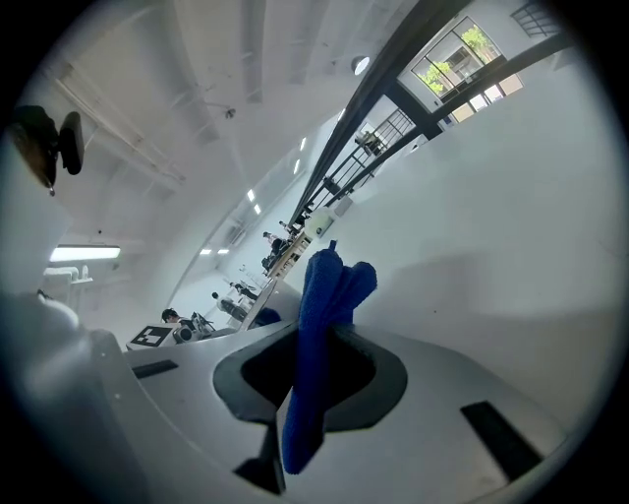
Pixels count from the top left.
(1) Tell me the distance between the camera and the spot at pixel <371, 188>.
Solution: 470 millimetres
(2) How far off is the spot at pixel <327, 314> from whoever took this picture?
Solution: 97 millimetres
(3) please estimate depth for the spot at pixel <370, 210>
Solution: 352 millimetres
